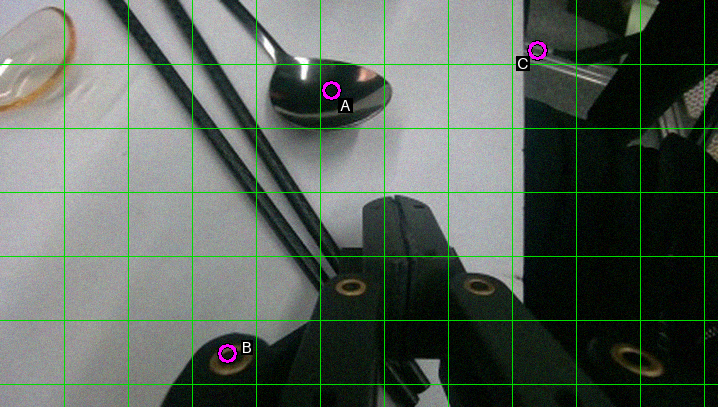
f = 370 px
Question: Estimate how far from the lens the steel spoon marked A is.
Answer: approx. 12.1 cm

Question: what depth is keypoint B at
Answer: approx. 5.5 cm

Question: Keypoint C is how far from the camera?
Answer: approx. 100.2 cm

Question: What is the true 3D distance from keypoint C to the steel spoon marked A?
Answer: approx. 108.3 cm

